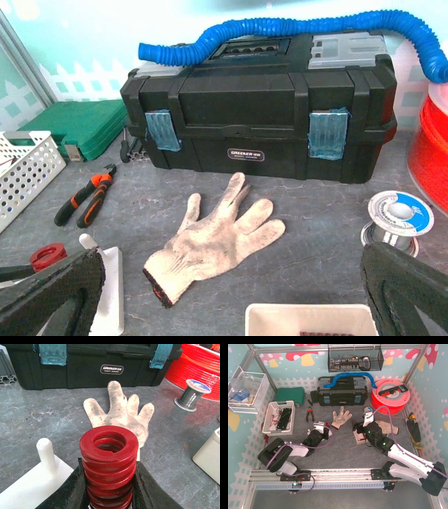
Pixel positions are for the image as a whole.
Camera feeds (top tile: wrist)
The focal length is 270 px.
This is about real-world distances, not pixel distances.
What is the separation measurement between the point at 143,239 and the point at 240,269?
15.7 centimetres

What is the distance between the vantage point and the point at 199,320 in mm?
311

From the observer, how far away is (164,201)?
0.463 meters

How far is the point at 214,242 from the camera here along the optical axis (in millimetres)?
361

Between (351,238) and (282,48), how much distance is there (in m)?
0.288

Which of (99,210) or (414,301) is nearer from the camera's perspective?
(414,301)

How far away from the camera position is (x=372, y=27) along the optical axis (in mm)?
416

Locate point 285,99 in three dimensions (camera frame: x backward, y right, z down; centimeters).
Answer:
(-34.6, 8.0, -8.5)

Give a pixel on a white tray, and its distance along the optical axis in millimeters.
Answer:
(308, 318), 247 millimeters

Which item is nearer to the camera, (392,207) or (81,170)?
(392,207)

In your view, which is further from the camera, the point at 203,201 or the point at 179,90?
the point at 203,201

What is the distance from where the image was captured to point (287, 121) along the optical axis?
0.367 meters

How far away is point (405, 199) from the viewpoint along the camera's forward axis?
1.031 ft

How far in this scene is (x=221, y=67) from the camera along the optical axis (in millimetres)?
399

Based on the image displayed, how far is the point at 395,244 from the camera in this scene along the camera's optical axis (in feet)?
1.010

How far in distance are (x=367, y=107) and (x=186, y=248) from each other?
0.283 meters

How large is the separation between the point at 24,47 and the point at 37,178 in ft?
1.226

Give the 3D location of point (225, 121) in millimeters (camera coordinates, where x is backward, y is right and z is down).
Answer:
(-400, 5, -65)
